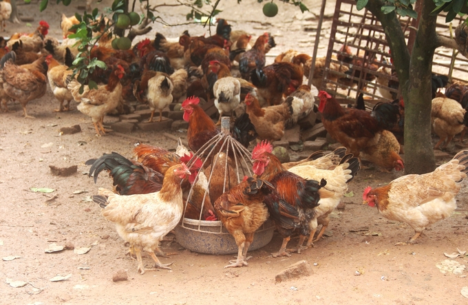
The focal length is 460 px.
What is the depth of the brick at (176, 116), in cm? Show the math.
Opposite edges: (167, 115), (183, 115)
Real span ~ 31.2 cm
Span in pixels = 183 - 167 = 16 px
Distance from the camera = focal length * real span / span in pixels = 460 * 31.2 / 16 = 897.0 cm
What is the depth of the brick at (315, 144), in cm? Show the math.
Opposite edges: (303, 147), (326, 142)
Real span ~ 41.6 cm
Span in pixels = sqrt((326 - 303)**2 + (147 - 142)**2) = 24 px
Distance from the camera = focal length * real span / span in pixels = 460 * 41.6 / 24 = 797.3 cm
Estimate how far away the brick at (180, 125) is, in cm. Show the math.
Opposite edges: (171, 126), (188, 123)
Real span ~ 33.3 cm
Span in pixels = sqrt((188 - 171)**2 + (126 - 123)**2) = 17 px
Distance from the camera = focal length * real span / span in pixels = 460 * 33.3 / 17 = 901.1 cm
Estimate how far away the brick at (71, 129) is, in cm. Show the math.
Opposite edges: (59, 132), (80, 127)
Real span ~ 40.0 cm
Span in pixels = sqrt((80 - 59)**2 + (132 - 127)**2) = 22 px
Distance from the camera = focal length * real span / span in pixels = 460 * 40.0 / 22 = 836.4 cm
